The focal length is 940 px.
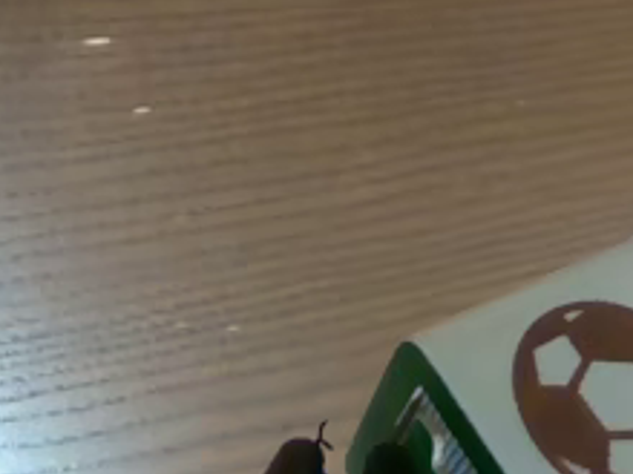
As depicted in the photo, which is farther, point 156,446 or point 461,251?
point 461,251

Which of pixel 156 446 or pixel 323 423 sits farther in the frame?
pixel 323 423

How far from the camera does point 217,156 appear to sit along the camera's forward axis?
0.708 ft

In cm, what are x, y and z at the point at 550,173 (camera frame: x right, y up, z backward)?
(6.7, 1.8, -26.6)

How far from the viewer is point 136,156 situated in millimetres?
207

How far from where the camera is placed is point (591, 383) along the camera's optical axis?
84 mm

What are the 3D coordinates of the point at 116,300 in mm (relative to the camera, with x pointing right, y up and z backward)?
(-45, -14, -214)

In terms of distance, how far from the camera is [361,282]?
24.4 cm

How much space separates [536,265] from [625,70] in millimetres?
63

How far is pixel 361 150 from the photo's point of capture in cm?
23.4

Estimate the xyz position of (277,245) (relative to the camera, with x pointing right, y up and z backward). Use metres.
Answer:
(-0.009, -0.002, -0.230)

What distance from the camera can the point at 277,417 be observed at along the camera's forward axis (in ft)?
0.798

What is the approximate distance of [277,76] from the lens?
0.713 feet

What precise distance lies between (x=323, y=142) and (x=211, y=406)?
0.070 m

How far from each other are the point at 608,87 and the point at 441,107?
0.196 ft

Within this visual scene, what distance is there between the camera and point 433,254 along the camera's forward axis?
253 mm

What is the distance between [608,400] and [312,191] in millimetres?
152

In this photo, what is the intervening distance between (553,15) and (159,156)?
11.7cm

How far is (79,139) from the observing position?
0.200 metres
